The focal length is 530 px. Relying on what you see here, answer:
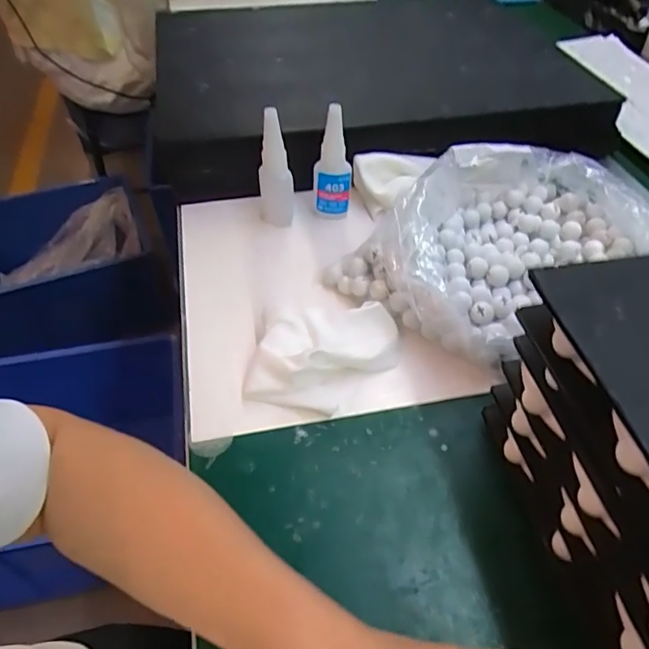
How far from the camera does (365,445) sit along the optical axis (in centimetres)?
35.4

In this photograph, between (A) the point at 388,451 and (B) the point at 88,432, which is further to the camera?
(A) the point at 388,451

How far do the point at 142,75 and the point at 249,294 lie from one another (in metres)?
0.76

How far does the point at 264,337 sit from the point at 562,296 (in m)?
0.20

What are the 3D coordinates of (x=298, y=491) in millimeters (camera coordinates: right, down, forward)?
(-16, 104, 329)

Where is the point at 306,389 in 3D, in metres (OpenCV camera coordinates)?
(-0.013, 0.046, 0.375)

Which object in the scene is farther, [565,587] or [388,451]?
[388,451]

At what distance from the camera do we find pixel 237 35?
64.0 centimetres

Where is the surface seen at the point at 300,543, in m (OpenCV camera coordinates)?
(-0.014, 0.127, 0.309)

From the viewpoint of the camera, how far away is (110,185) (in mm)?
1472

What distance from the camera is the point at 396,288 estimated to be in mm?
403

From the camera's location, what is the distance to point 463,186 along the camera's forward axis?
1.602 ft

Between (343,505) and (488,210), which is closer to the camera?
(343,505)

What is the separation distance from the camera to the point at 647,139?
60.2 cm

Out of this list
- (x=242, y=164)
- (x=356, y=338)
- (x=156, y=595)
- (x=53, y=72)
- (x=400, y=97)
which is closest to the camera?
(x=156, y=595)

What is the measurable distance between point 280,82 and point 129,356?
76.4 cm

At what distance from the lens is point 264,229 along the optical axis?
20.15 inches

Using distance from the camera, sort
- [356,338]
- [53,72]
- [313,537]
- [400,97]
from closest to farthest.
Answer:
1. [313,537]
2. [356,338]
3. [400,97]
4. [53,72]

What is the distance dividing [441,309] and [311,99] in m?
0.30

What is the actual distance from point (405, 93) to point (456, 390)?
22.11 inches

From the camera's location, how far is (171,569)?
0.841 feet

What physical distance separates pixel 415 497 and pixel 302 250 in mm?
273

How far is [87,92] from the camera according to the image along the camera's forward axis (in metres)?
1.28
